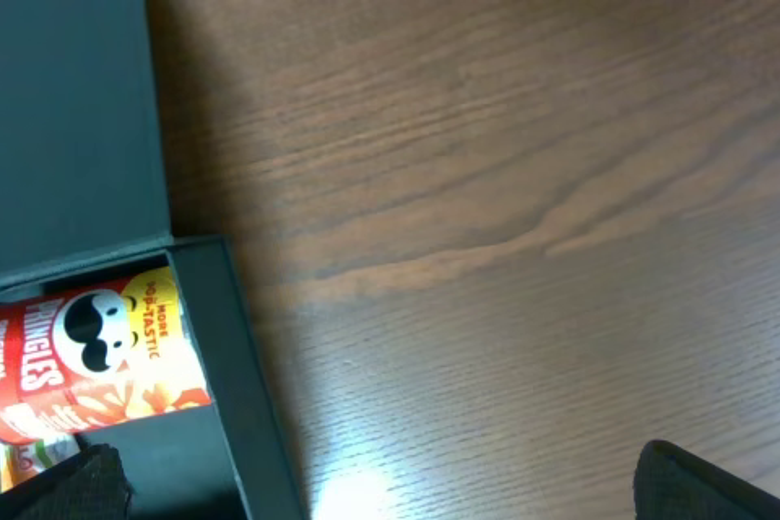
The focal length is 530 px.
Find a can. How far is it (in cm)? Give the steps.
Pixel: (78, 363)
Edge pixels: (62, 293), (94, 430)
Apparent size = √((94 - 62)² + (430 - 293)²) = 141 px
True size ≈ 6.2 cm
Distance from the camera = focal length × true size / apparent size = 530 × 6.2 / 141 = 23.3 cm
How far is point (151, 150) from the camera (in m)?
0.21
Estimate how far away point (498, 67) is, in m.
0.27
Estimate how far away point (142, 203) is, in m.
0.20
